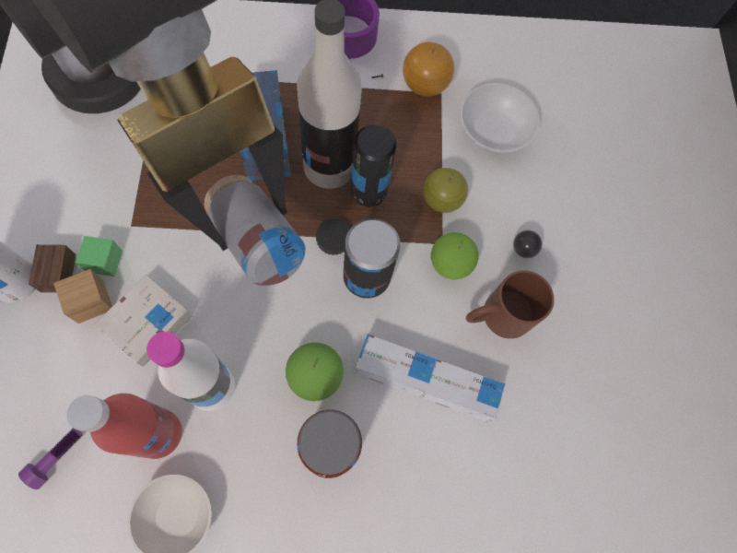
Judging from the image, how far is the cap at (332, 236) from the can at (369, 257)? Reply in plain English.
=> A straight line from the cap at (332, 236) to the can at (369, 257) would be 13.7 centimeters long.
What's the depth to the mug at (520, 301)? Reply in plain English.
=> Looking through the camera, the mug at (520, 301) is about 81.2 centimeters away.
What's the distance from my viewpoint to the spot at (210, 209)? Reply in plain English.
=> The depth at the spot at (210, 209) is 64.2 centimeters.
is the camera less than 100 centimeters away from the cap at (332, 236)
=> yep
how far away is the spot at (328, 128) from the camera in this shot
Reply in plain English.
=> From where the picture was taken, the spot at (328, 128) is about 71.0 centimeters away.
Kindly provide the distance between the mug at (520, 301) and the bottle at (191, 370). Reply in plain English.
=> The straight-line distance between the mug at (520, 301) and the bottle at (191, 370) is 45.1 centimeters.
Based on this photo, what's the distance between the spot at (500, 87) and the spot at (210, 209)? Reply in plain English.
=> The direct distance between the spot at (500, 87) and the spot at (210, 209) works out to 50.0 centimeters.
